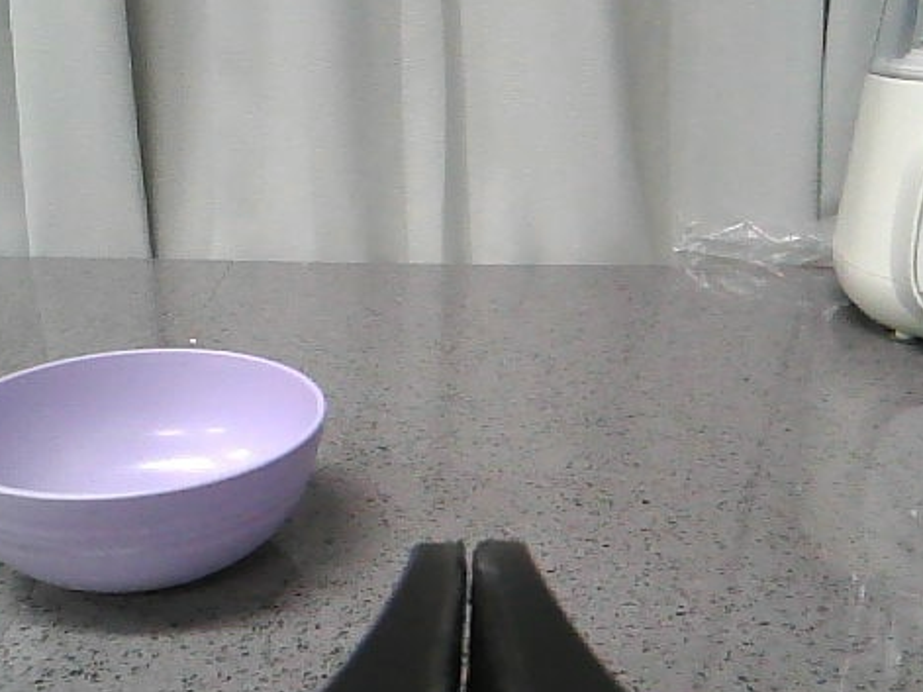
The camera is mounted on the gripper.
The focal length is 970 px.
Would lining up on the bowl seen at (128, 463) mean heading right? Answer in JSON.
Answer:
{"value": false}
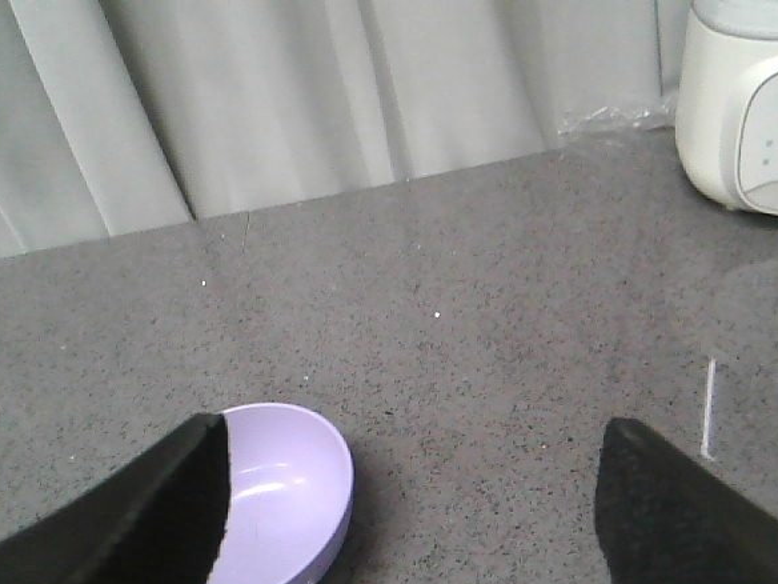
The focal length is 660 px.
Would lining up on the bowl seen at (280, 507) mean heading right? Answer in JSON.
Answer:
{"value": false}
